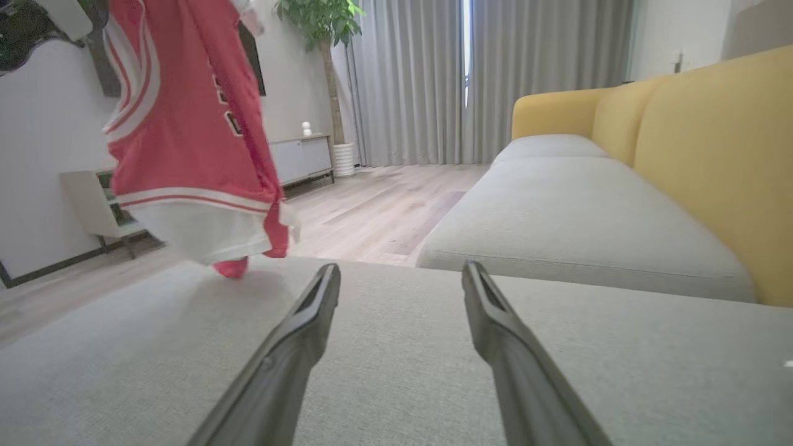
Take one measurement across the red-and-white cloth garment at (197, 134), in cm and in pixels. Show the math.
Real size ≈ 15.9 cm
Opposite edges: (108, 150), (263, 123)
Size in the image = √((263 − 108)² + (150 − 123)²) = 157 px
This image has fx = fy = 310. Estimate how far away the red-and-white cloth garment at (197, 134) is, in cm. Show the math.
Distance = focal length × real size ÷ size in the image = 310 × 15.9 ÷ 157 = 31.4 cm
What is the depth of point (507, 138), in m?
3.344
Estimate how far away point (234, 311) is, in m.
0.375
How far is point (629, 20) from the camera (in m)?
2.586
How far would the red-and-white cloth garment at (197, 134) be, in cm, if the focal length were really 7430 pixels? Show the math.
Distance = focal length × real size ÷ size in the image = 7430 × 15.9 ÷ 157 = 752.5 cm
